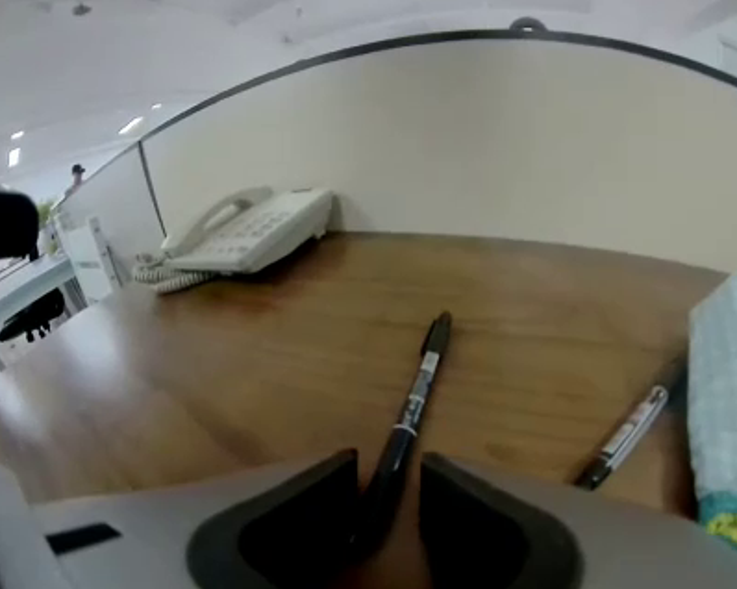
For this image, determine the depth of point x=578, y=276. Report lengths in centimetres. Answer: 23.3 centimetres, roughly.
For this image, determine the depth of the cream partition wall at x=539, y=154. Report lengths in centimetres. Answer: 28.3 centimetres, roughly.
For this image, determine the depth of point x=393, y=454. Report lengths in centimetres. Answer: 11.7 centimetres, roughly.
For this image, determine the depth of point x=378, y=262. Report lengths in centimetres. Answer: 31.4 centimetres, roughly.
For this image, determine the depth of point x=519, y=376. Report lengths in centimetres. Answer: 14.0 centimetres, roughly.
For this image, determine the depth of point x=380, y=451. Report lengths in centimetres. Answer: 11.7 centimetres, roughly.
